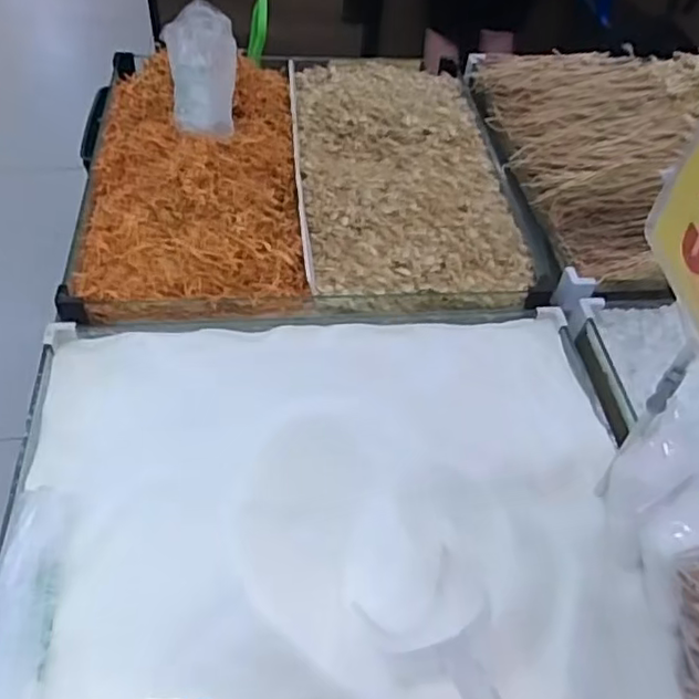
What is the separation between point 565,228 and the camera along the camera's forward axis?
1.188 metres

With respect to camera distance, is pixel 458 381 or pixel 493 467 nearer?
pixel 493 467

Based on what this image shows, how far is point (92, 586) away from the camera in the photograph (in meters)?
0.708

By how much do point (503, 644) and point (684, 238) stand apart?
0.438 metres

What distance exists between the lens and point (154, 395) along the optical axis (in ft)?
2.961

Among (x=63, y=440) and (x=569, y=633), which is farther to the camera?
(x=63, y=440)

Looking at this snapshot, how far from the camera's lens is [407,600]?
0.694 metres

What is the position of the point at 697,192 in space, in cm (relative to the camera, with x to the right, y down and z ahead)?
(31.3, -14.1, 61.4)

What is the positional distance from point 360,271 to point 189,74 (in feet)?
1.481

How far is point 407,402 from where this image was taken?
0.852m

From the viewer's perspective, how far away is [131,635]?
676mm

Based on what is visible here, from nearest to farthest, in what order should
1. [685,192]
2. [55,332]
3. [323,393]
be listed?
[685,192], [323,393], [55,332]

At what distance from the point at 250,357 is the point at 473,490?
376mm

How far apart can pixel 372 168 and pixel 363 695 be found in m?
0.894

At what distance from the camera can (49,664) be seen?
0.680m

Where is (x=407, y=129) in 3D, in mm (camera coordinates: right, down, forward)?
(111, -420, 1305)

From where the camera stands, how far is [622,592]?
2.468 ft

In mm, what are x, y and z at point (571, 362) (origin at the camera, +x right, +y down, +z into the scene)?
(327, 19, 1007)

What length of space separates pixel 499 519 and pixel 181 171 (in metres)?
0.723

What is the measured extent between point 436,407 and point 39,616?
49.3 centimetres

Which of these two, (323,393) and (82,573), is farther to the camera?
(323,393)

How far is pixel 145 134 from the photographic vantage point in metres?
1.180

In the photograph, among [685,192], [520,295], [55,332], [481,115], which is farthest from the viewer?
[481,115]
